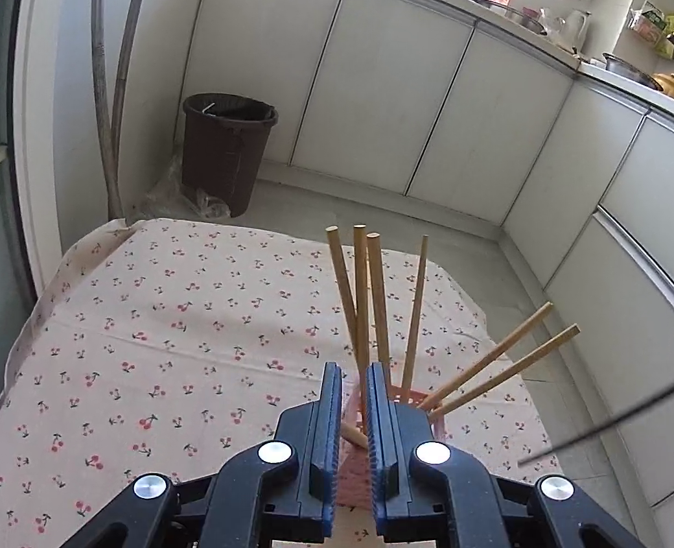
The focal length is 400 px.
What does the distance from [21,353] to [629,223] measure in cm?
117.4

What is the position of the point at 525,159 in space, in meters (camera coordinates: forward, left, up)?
(1.233, -0.646, 0.399)

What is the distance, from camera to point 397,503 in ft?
0.217

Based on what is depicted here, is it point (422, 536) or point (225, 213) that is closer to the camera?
point (422, 536)

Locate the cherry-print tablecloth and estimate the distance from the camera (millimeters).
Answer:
[148, 347], 377 millimeters

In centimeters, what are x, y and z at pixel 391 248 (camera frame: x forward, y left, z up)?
(120.6, -16.6, 7.9)

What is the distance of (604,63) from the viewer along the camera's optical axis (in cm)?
100.8

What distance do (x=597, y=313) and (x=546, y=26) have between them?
115.0 centimetres

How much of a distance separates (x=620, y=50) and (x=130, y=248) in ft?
5.862

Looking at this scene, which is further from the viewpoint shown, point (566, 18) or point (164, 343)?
point (566, 18)

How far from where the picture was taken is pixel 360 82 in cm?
108.4

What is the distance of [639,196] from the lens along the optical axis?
0.765 m

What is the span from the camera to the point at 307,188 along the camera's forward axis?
1.305 metres

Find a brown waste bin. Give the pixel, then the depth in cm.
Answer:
[226,146], 91.5 cm

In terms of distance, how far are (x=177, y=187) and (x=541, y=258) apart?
1087 mm

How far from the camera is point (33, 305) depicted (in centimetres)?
37.1

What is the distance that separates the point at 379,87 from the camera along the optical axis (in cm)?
109.7

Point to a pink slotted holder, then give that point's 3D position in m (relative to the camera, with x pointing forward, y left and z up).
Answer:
(356, 471), at (0.269, -0.013, -0.145)

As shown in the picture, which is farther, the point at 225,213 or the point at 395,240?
the point at 395,240

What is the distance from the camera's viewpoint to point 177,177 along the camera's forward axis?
38.40 inches
